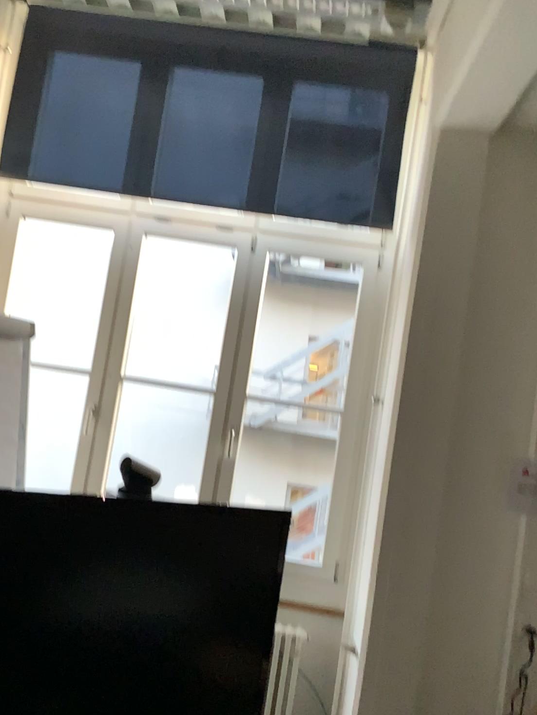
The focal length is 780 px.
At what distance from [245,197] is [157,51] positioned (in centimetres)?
95

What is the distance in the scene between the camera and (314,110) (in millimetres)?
3768

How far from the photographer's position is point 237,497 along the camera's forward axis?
3706mm

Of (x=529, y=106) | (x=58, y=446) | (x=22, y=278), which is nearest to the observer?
(x=529, y=106)

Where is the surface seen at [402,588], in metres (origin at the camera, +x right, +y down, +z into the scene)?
(0.53, 0.91, 3.08)

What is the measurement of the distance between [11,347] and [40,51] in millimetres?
1885

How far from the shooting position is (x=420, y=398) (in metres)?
3.16

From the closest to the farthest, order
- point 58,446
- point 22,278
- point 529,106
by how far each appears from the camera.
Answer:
point 529,106, point 58,446, point 22,278

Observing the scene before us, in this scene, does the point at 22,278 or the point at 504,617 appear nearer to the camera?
the point at 504,617

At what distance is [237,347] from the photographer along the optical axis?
12.2 feet

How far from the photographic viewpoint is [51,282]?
14.7 feet

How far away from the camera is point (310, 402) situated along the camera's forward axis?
373cm

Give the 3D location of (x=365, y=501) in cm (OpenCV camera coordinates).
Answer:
(43, 63, 345)

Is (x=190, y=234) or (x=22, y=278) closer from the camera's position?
(x=190, y=234)

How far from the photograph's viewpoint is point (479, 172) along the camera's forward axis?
3229mm

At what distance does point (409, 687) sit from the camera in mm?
3050

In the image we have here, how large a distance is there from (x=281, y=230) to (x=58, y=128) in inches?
49.6

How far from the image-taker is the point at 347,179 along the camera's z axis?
3.60 m

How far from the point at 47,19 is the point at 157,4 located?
5.44 ft

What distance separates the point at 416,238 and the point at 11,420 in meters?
1.80

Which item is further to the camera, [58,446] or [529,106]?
[58,446]

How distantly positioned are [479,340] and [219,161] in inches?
57.0

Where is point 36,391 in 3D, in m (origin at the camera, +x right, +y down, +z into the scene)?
(-1.10, 0.16, 3.66)
